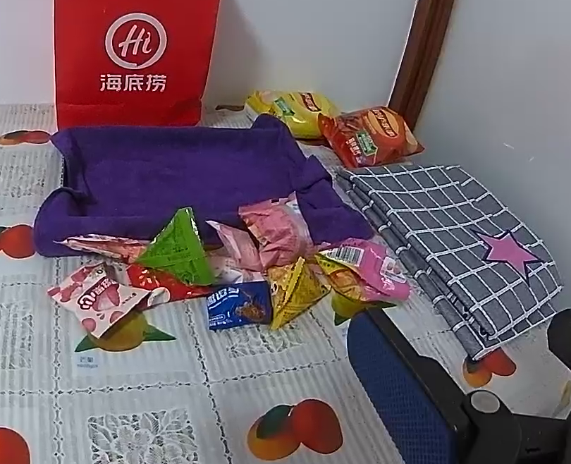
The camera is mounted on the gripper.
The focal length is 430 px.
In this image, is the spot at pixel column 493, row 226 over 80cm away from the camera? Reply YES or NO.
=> NO
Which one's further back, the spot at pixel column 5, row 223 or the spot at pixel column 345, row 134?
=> the spot at pixel column 345, row 134
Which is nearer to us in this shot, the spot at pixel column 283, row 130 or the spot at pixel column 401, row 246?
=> the spot at pixel column 401, row 246
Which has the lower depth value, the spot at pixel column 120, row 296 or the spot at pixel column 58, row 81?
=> the spot at pixel column 120, row 296
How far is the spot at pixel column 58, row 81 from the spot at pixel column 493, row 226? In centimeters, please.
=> roughly 68.0cm
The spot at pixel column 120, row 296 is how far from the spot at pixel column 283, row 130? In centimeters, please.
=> roughly 38.1cm
